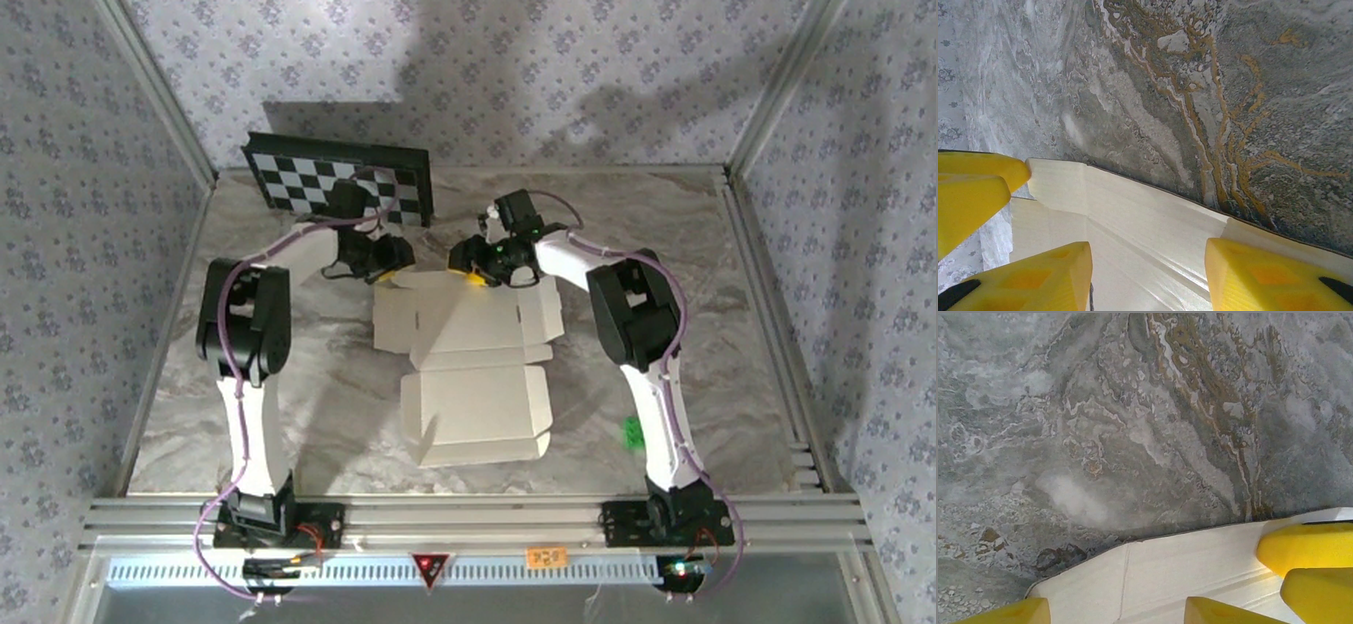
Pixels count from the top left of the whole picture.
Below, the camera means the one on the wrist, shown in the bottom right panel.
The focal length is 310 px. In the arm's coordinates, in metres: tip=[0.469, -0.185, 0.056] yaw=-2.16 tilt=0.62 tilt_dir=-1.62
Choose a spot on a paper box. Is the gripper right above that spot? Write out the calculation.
Paper box: pixel (1170, 577)
Spot straight below the gripper: (1072, 578)
Gap right in the image ≈ 0.052 m
Gap up in the image ≈ -0.011 m
Image right, in the arm's axes = (cos(yaw), sin(yaw)) = (cos(-2.16), sin(-2.16)) = (-0.556, -0.831)
Image up, in the arm's axes = (-sin(yaw), cos(yaw)) = (0.831, -0.556)
Move = gap right · image right + gap up · image up = 0.052 · (-0.556, -0.831) + (-0.011) · (0.831, -0.556) = (-0.038, -0.037) m
Goal = tip + move = (0.469, -0.185) + (-0.038, -0.037) = (0.431, -0.222) m
Distance to move = √((-0.038)² + (-0.037)²) = 0.053 m
Lined up (within 0.02 m)? 0.053 ≥ 0.02, so no
